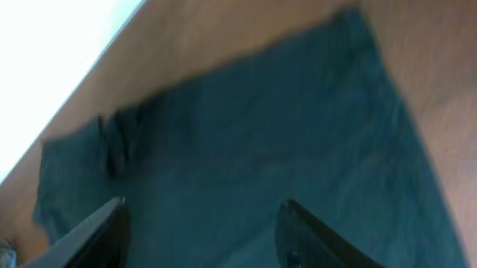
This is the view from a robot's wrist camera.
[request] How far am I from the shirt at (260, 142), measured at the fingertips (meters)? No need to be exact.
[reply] 0.32 m away.
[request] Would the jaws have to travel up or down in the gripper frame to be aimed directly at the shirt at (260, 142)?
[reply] Move down.
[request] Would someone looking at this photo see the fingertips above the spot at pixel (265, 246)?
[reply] Yes.
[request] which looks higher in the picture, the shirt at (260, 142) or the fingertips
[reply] In the picture, the shirt at (260, 142) appears higher than the fingertips.
